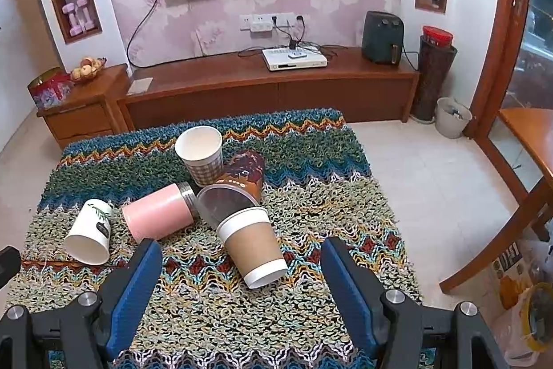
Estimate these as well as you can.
150 mm: is the pink cup near (165, 212) wider than that? True or false? false
Measure the straight-line distance from the pink cup near (165, 212) to the multicoloured knitted cloth near (219, 356). 201 mm
Give me the range from the camera to the brown sleeved paper cup near (246, 233). 311 mm
Please compare the multicoloured knitted cloth near (219, 356) and the pink cup near (165, 212) and say which is nearer to the camera. the multicoloured knitted cloth
